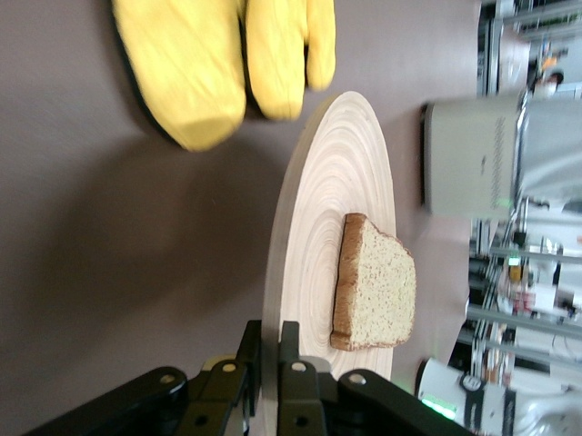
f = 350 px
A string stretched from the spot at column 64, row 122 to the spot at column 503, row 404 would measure 38 in.
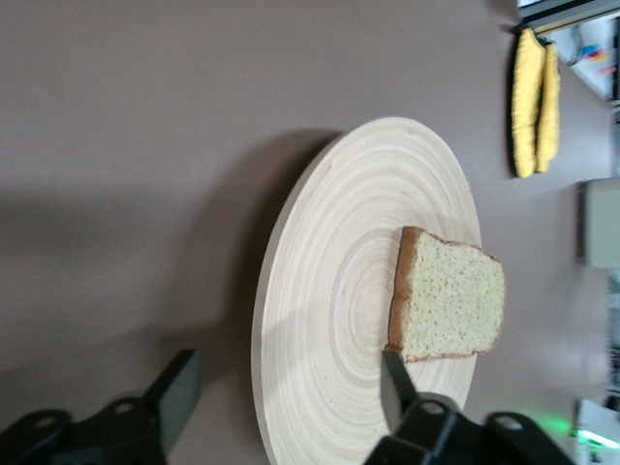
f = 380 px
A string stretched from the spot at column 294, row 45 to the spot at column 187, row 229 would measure 6 in.
